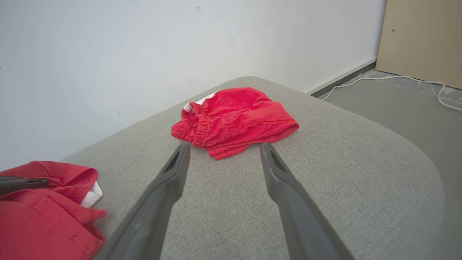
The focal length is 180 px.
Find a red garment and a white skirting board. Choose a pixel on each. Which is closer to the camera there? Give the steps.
Red garment: pixel (238, 119), depth: about 26.0 cm
White skirting board: pixel (318, 87), depth: about 90.0 cm
Depths: 26.0 < 90.0
Answer: red garment
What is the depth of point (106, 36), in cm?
47.7
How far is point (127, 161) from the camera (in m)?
0.307
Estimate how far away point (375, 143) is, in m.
0.242
